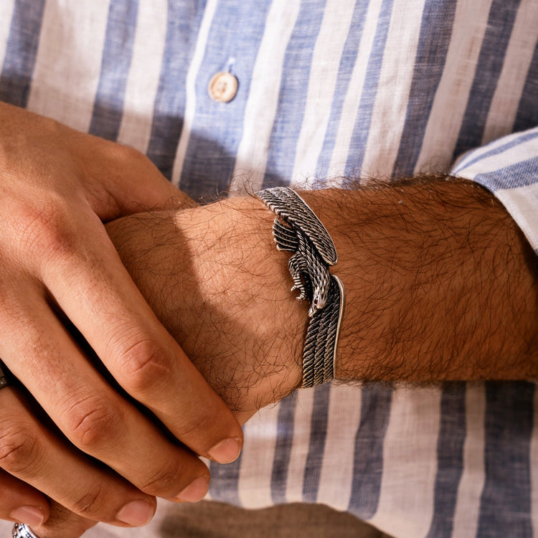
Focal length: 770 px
In camera coordinates, the spot at (394, 318) has a depth of 0.256 m.
The distance separating the spot at (394, 318) and the oxidized silver bangle at (309, 277) is roughly 0.035 m.
In this image, the depth of the spot at (249, 108) is roughly 0.320 m.
Looking through the camera, the oxidized silver bangle at (309, 277) is about 0.241 m away.
From the viewpoint of this photo, the spot at (396, 156) is 0.305 m away.
Seen from the camera, the spot at (531, 177) lies at a depth of 0.274 m.
